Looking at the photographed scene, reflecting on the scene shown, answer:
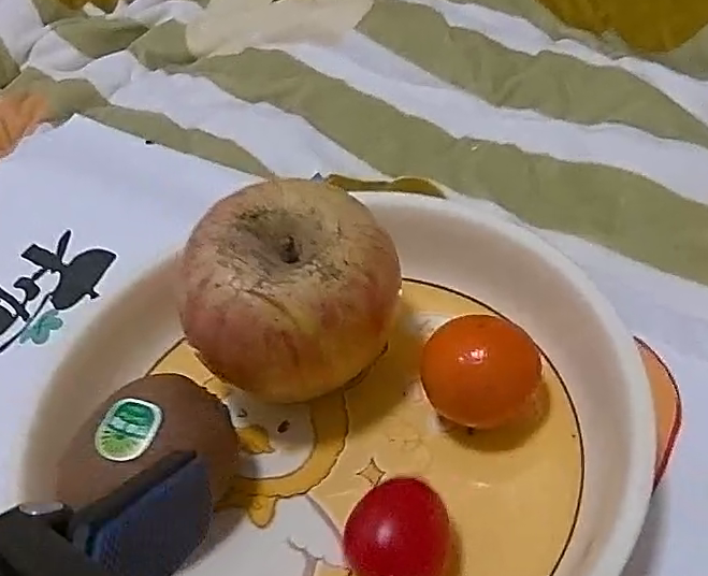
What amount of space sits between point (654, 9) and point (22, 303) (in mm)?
643

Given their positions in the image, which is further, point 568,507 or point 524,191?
point 524,191

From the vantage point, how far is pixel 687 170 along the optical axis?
1.855ft

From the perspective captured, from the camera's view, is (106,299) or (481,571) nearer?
(481,571)

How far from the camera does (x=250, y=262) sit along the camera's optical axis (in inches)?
9.15

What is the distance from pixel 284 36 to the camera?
32.55 inches

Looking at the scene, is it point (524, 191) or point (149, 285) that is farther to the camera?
point (524, 191)

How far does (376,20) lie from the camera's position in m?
0.786

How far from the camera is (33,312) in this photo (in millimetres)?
337

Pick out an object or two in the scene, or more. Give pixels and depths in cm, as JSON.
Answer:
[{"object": "apple", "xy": [288, 286], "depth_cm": 22.8}, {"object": "red cherry tomato", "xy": [398, 540], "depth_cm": 19.9}, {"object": "cream plate", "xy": [607, 360], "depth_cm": 22.8}, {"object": "flowered striped quilt", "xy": [662, 38], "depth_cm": 69.3}, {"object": "green sticker", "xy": [127, 429], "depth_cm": 22.4}]

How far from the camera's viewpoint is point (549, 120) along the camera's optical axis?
2.153 feet

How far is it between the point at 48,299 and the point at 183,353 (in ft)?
0.298

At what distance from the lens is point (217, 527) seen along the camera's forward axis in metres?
0.241

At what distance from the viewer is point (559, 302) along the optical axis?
25.1 centimetres

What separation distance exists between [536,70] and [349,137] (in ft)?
0.604

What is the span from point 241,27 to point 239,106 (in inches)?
6.02

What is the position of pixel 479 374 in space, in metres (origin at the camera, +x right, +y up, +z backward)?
(0.036, -0.025, -0.231)

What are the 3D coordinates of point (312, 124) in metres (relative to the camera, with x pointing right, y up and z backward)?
(-0.040, 0.150, -0.730)
